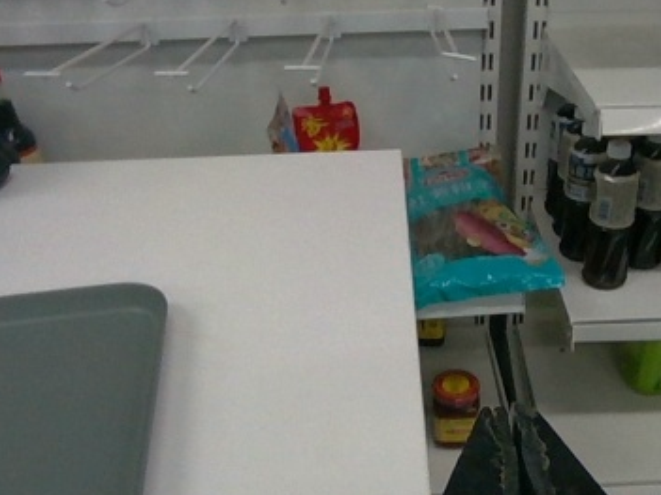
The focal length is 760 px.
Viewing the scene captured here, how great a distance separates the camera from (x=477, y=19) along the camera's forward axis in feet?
3.502

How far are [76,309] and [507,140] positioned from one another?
0.832m

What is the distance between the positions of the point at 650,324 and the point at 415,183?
38.5 centimetres

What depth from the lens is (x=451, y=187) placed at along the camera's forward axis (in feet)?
3.502

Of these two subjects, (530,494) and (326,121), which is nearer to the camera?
(530,494)

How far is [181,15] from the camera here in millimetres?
1084

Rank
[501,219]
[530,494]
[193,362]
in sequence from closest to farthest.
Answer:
[530,494] < [193,362] < [501,219]

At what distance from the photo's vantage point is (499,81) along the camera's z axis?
3.715 feet

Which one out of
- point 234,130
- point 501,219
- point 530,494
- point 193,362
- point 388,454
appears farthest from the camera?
point 234,130

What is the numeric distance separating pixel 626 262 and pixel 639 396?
28.4 centimetres

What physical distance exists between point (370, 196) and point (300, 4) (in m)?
0.535

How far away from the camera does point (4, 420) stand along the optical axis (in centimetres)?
43.0

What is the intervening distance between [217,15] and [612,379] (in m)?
0.818

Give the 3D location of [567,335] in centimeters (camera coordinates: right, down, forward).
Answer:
(30.6, 11.5, 94.9)

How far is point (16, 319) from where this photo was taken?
19.95 inches

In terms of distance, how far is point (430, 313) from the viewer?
3.028 feet

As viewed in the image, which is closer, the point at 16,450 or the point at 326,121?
the point at 16,450

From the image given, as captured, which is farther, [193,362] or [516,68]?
[516,68]

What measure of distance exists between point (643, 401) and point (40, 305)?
938 mm

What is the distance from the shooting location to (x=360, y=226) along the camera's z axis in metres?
0.589

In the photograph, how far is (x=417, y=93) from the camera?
1137 mm

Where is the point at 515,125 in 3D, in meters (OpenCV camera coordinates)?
(0.289, -0.193, 1.166)

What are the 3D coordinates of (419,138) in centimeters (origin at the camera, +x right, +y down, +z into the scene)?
(13.8, -16.9, 117.2)
